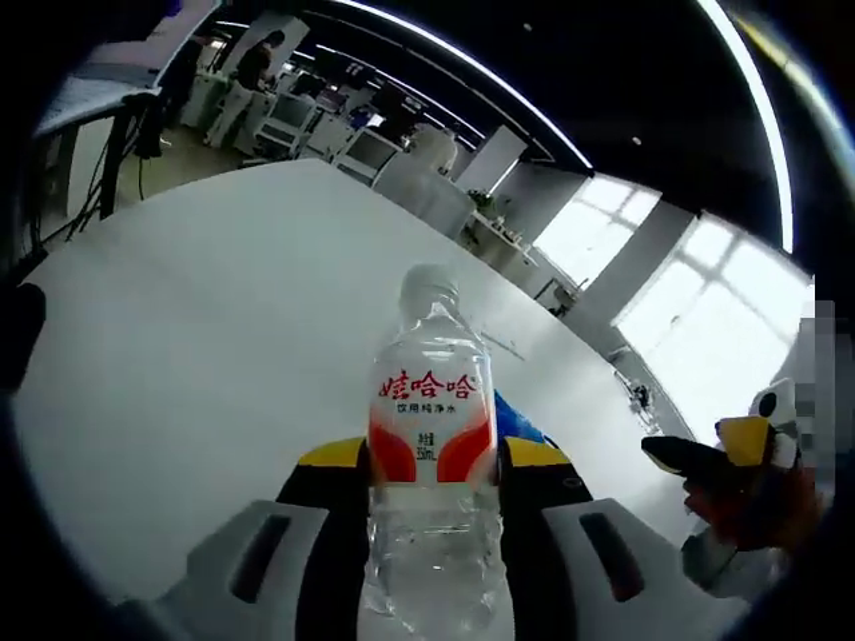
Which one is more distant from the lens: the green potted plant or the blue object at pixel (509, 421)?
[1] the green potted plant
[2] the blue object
[1] the green potted plant
